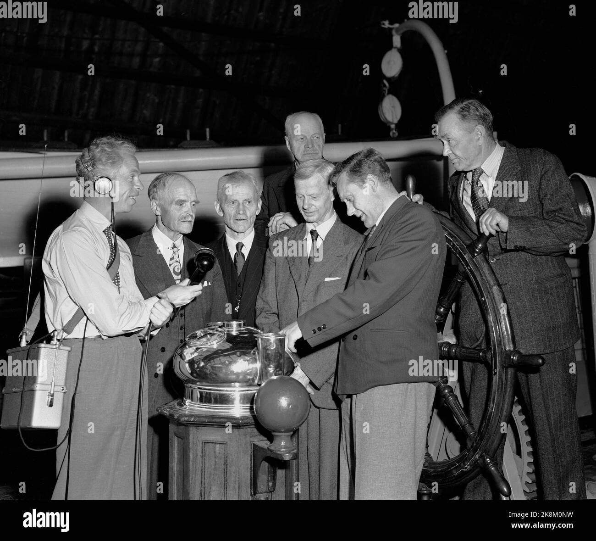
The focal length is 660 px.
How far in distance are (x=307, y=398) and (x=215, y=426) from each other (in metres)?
0.26

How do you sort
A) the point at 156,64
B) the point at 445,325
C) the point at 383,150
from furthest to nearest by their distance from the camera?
the point at 156,64, the point at 383,150, the point at 445,325

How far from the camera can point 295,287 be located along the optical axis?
239 centimetres

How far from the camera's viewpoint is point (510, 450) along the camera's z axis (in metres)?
2.59

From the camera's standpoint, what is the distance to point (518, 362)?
208 cm

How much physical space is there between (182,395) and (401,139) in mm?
2562

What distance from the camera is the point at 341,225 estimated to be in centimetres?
243

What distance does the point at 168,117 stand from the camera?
8.24 meters

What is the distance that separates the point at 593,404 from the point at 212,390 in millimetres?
2216

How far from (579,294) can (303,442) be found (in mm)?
2130

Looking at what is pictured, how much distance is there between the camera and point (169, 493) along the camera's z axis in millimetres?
1872

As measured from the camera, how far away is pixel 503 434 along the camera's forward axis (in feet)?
7.19

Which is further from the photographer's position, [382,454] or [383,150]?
[383,150]

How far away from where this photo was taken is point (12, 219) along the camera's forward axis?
396 centimetres

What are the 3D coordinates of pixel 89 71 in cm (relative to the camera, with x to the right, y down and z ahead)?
(-224, -213, 711)

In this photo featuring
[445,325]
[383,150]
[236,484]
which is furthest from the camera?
[383,150]

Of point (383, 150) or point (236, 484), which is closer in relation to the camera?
point (236, 484)

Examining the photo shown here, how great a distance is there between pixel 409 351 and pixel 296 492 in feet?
1.71

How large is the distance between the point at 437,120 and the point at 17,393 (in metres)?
1.65

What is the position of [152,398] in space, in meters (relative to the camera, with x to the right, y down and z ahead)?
(-0.56, 0.50, 2.56)

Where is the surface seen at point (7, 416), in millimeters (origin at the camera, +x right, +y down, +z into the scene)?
(-887, 445, 2025)

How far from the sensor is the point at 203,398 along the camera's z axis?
1.86 meters

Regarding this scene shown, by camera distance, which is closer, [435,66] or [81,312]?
[81,312]
